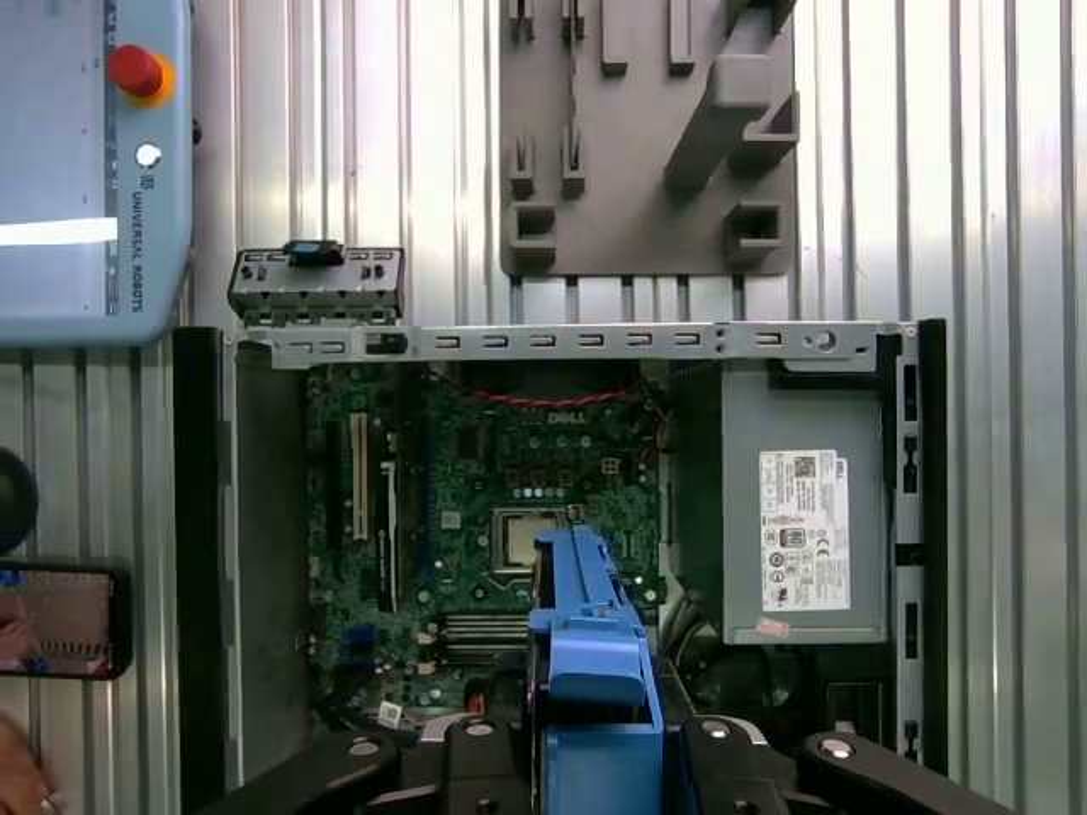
1. how wide would u say the white sticker @ <805, 525> is
(Unit: mm) Answer in JSON.
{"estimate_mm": 42}
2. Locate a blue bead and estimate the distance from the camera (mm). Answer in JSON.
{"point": null, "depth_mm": null}
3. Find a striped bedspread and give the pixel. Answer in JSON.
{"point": null}
